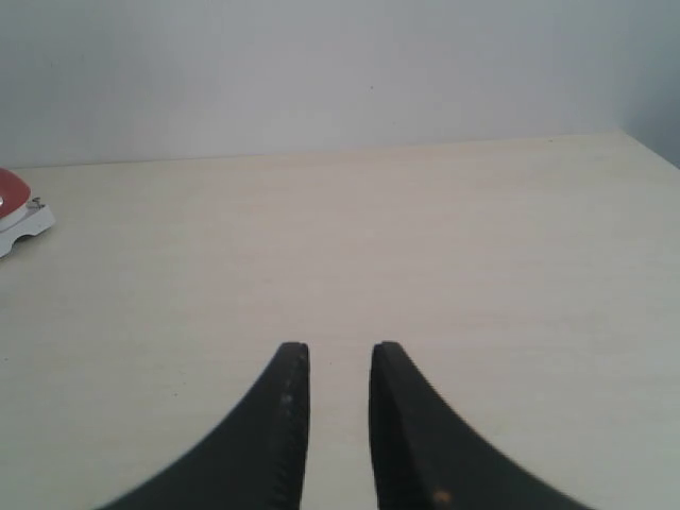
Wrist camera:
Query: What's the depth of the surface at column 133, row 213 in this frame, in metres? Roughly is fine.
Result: It's 0.56 m away.
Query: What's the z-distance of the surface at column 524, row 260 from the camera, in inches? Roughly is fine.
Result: 18 in from the camera.
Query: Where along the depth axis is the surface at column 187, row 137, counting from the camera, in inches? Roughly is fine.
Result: Depth: 26 in.
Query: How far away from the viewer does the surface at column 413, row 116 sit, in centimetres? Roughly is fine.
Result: Somewhere near 67 cm.
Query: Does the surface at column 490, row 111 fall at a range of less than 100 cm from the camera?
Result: Yes
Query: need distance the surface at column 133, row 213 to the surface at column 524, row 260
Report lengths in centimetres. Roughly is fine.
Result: That's roughly 40 cm.
